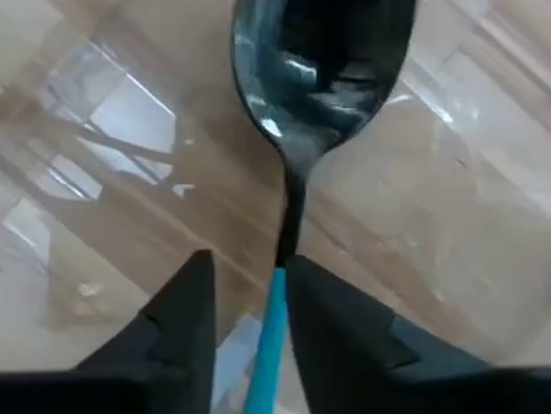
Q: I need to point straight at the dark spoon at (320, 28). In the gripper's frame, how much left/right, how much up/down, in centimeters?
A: 1.3 centimeters right; 5.2 centimeters up
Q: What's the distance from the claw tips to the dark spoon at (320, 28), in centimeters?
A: about 5.6 centimeters
